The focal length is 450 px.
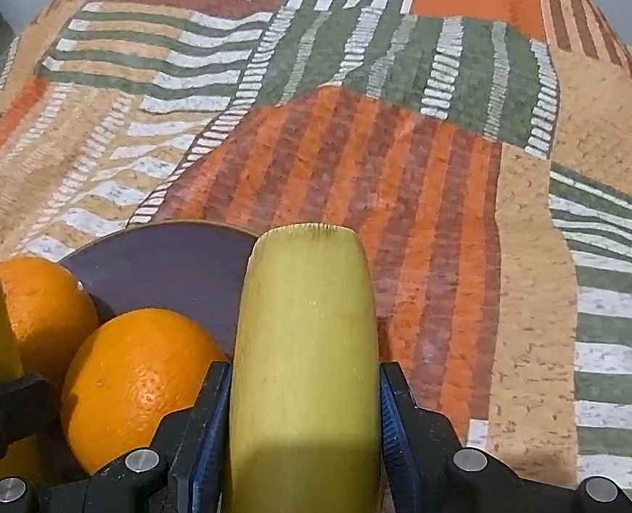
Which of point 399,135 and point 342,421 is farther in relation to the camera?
point 399,135

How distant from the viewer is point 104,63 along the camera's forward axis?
319 mm

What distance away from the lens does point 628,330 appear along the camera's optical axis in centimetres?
15.2

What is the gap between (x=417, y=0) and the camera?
12.68 inches

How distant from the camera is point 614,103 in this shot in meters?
0.255

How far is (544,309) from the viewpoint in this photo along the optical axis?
164 mm

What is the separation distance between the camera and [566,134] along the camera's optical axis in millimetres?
248

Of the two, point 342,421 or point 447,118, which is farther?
point 447,118

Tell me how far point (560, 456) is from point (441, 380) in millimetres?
53

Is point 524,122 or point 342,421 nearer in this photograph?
point 342,421

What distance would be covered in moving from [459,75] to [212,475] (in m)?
0.260

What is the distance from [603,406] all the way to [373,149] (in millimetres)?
179

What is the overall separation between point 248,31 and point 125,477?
1.119 ft

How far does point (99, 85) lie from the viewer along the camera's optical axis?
1.027 ft

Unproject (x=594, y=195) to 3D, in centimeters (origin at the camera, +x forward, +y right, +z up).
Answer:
(24.1, 17.5, 3.9)

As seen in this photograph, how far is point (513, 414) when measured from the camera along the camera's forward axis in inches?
5.59

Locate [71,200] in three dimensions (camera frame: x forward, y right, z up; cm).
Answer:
(26.5, -16.2, 3.8)

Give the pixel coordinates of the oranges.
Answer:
(46, 310)
